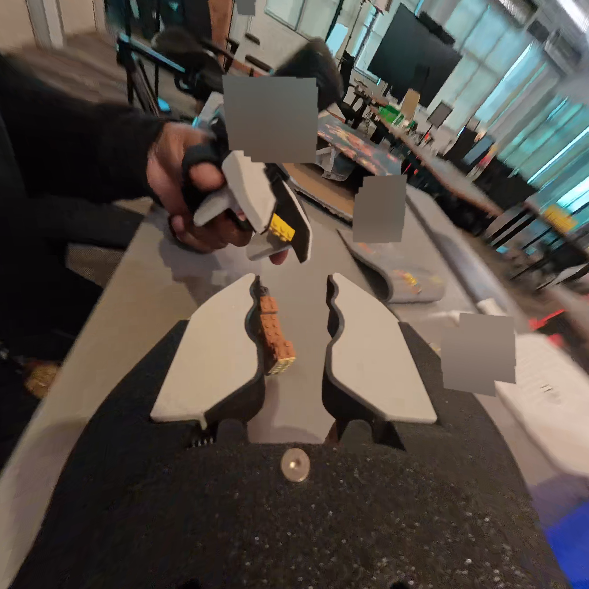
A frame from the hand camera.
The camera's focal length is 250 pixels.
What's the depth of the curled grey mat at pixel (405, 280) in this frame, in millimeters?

357

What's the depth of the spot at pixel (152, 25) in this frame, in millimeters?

2575

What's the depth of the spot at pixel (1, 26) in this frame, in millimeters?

1662

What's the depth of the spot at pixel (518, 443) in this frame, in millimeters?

303

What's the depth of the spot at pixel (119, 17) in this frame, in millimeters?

2950

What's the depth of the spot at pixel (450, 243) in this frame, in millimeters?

662

